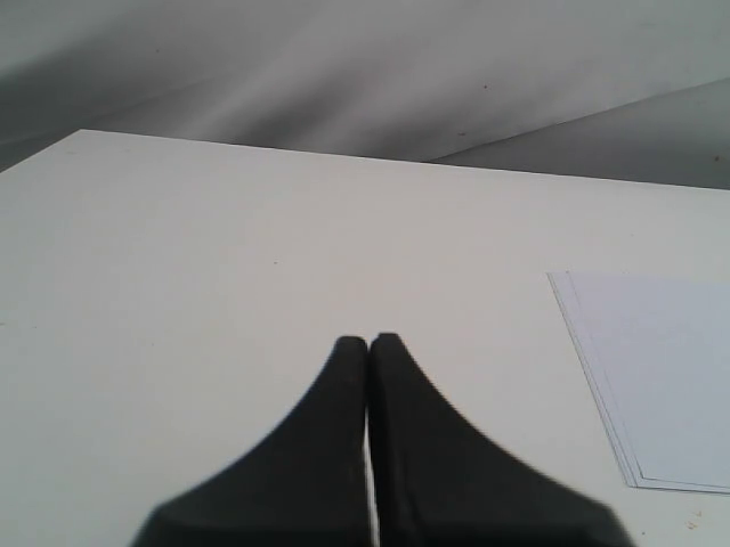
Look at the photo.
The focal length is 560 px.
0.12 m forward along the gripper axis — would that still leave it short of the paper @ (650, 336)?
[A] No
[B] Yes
B

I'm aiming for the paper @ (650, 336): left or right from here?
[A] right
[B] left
A

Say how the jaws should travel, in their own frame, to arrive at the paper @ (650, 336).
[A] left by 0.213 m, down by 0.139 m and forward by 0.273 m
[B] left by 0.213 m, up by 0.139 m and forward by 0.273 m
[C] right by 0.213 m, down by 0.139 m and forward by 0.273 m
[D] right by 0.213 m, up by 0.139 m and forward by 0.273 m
C

